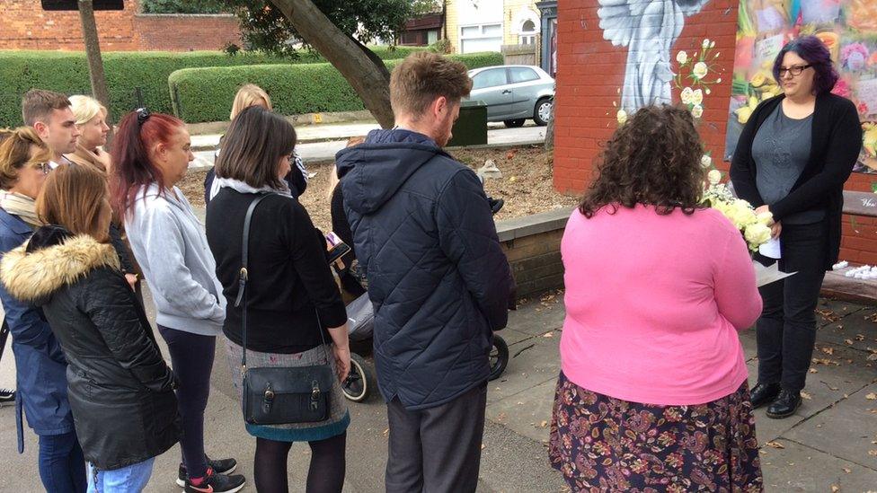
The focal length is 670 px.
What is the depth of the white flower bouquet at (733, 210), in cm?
262.7
